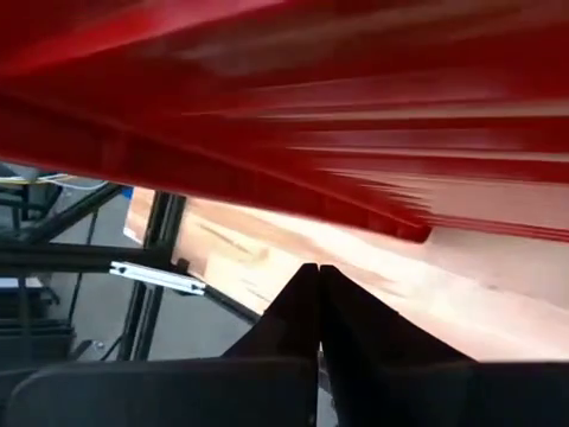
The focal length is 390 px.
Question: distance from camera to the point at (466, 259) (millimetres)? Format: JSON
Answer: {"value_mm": 368}

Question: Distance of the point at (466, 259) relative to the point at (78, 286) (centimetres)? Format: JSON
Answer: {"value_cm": 262.7}

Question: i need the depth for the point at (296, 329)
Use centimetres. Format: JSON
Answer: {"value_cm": 6.8}

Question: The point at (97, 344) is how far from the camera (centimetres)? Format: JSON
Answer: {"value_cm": 220.5}

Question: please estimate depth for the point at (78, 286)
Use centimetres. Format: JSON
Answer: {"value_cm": 248.1}

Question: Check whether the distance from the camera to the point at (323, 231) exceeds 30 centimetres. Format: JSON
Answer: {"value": true}

